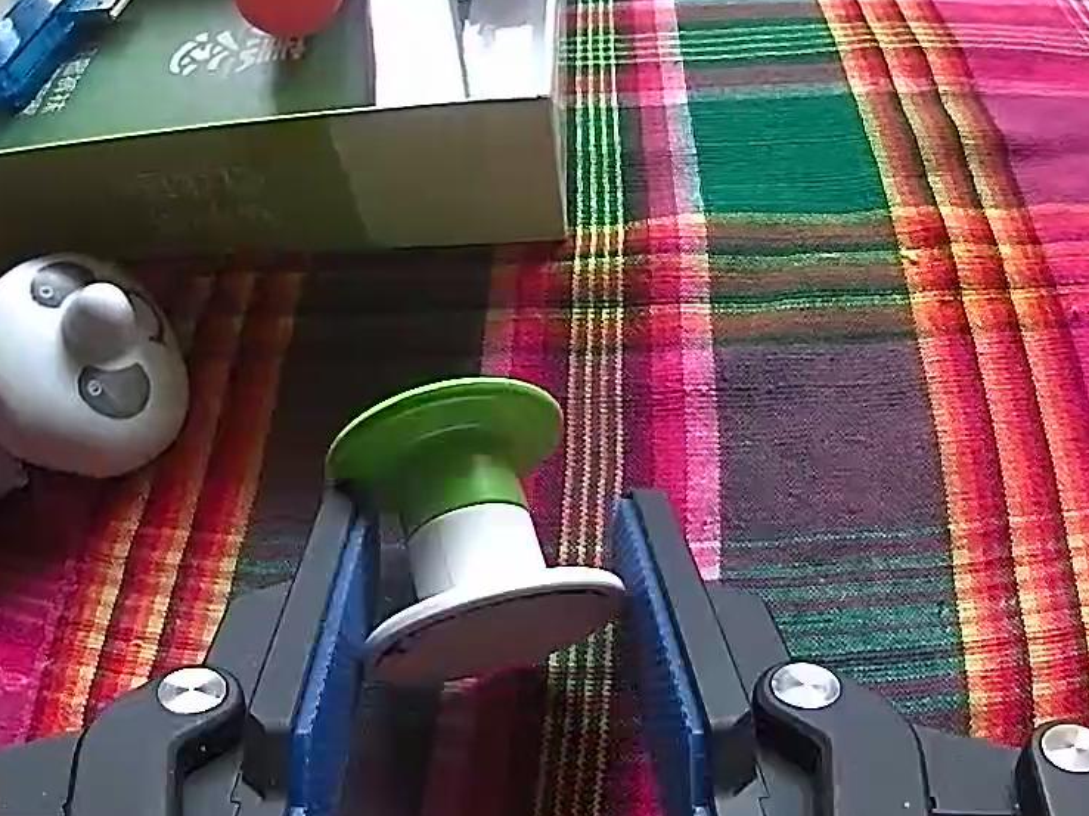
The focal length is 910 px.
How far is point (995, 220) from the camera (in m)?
0.157
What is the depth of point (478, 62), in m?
0.206
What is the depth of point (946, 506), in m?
0.125
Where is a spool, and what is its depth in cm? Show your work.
Location: (446, 453)
Edge pixels: (445, 383), (504, 668)
Size in the image = √((504 - 445)² + (668 - 383)²) = 291 px
Actual size ≈ 3.7 cm
Depth = focal length × actual size / size in the image = 910 × 3.7 / 291 = 11.6 cm
